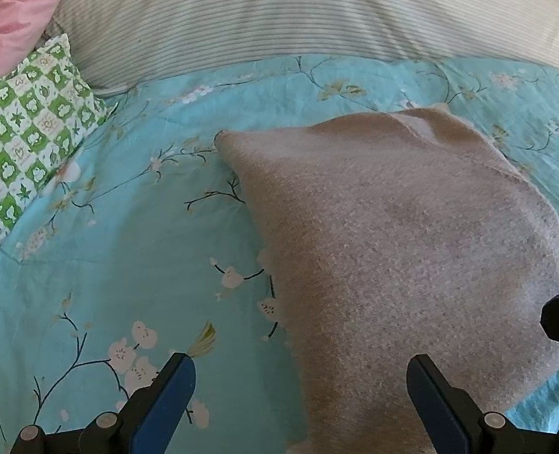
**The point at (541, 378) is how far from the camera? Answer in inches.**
The point at (541, 378) sits about 4.1 in away.

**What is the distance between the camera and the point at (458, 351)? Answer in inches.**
I'd say 4.8 in.

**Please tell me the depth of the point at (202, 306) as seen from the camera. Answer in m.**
About 0.208 m from the camera.

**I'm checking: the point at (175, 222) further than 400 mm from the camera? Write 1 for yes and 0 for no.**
0

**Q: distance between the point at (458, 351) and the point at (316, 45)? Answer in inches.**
The distance is about 21.4 in.

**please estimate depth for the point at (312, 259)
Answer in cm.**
The camera is 16.2 cm from the point at (312, 259).

